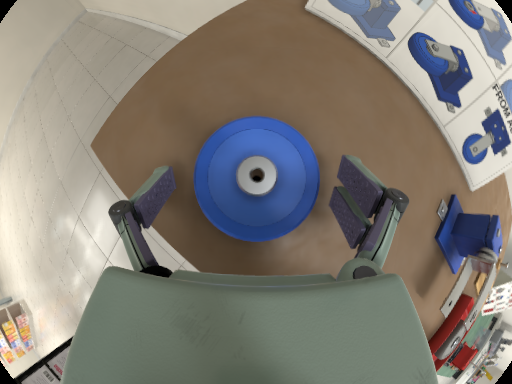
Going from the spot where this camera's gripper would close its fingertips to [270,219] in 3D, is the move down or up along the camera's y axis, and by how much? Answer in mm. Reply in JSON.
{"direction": "down", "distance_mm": 30}

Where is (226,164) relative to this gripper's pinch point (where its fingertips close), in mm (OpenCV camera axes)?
(-21, -11, 6)

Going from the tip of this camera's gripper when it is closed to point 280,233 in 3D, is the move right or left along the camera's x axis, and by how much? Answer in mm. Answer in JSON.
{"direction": "right", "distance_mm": 19}

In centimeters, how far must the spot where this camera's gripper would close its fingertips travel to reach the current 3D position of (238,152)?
2.4

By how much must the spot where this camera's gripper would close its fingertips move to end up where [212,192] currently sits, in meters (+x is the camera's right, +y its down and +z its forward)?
(-0.032, 0.010, 0.005)

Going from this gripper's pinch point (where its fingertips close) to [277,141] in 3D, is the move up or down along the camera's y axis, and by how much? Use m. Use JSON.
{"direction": "up", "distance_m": 0.029}

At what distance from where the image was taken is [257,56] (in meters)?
0.174

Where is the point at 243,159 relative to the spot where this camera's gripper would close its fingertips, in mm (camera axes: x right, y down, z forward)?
(-9, -14, 6)

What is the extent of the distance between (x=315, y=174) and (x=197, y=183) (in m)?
0.089

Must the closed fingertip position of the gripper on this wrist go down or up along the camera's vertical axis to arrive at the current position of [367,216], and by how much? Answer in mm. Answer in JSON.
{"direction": "down", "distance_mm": 23}

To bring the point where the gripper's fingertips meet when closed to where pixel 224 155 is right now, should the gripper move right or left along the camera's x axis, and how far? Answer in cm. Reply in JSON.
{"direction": "left", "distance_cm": 2.3}

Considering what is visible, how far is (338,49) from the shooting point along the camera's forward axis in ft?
0.576

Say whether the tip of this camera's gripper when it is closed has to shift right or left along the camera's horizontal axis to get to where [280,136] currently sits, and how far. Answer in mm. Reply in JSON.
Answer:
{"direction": "right", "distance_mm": 19}

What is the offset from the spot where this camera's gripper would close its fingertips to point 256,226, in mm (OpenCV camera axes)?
(1, 35, 3)

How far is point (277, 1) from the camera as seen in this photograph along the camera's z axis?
0.588 ft

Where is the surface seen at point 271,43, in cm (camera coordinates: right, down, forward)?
(1.9, -18.2, 17.5)

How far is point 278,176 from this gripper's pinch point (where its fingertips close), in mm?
19

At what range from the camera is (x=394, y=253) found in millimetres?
167

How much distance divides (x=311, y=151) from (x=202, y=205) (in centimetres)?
9.2

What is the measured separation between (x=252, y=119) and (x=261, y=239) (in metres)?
0.091
